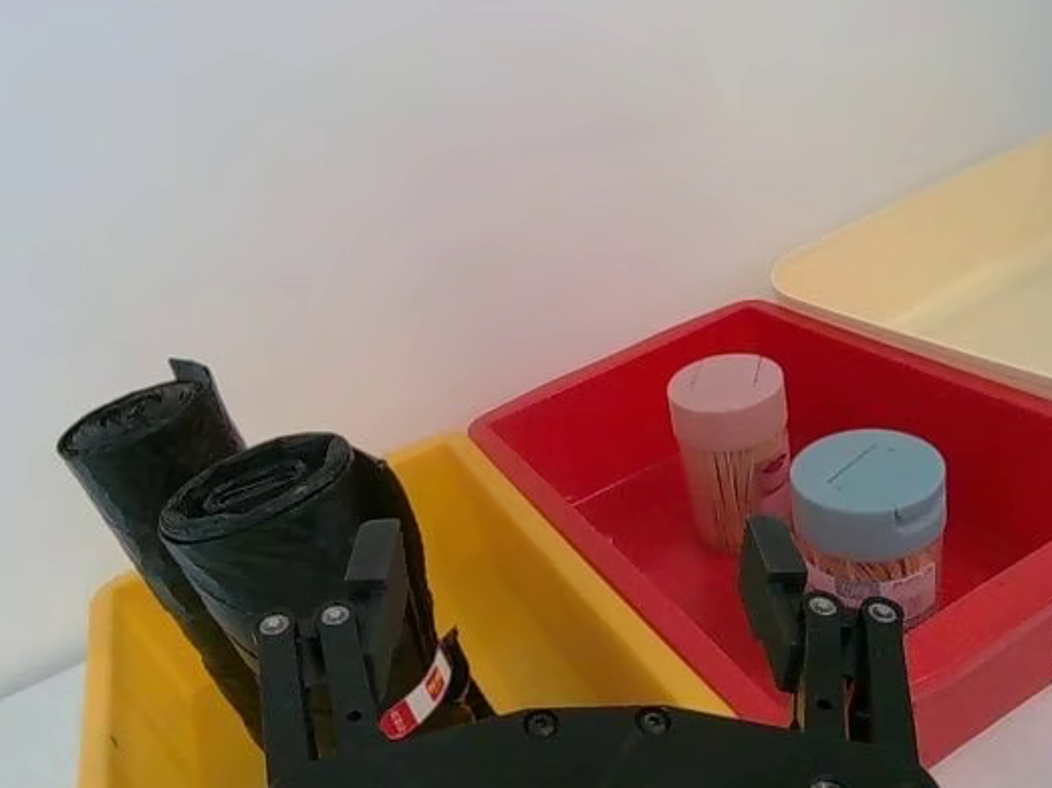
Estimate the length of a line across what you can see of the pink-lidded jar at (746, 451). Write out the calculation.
Physical size ≈ 4.5 cm
Endpoints: (682, 461), (788, 446)
Apparent size = √((788 − 682)² + (461 − 446)²) = 107 px
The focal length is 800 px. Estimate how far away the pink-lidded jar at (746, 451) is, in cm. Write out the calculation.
Depth = focal length × physical size / apparent size = 800 × 4.5 / 107 = 33.6 cm
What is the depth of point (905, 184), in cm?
56.0
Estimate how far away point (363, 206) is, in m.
0.404
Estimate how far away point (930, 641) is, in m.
0.216
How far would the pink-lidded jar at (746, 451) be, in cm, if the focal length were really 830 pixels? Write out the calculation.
Depth = focal length × physical size / apparent size = 830 × 4.5 / 107 = 34.9 cm
